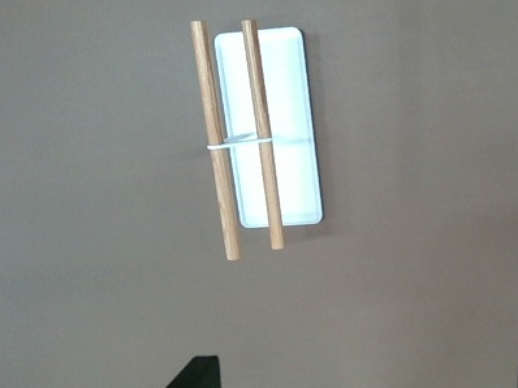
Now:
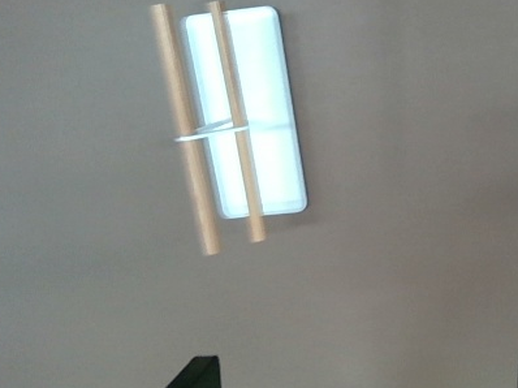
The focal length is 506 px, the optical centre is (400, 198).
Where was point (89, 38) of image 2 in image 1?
[123, 52]
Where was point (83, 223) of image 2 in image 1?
[106, 228]
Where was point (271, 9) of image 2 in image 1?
[296, 30]
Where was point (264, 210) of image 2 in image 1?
[283, 220]
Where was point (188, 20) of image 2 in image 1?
[217, 37]
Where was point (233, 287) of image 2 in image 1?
[247, 295]
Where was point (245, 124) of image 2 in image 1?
[269, 136]
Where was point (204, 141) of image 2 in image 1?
[230, 151]
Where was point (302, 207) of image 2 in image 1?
[318, 219]
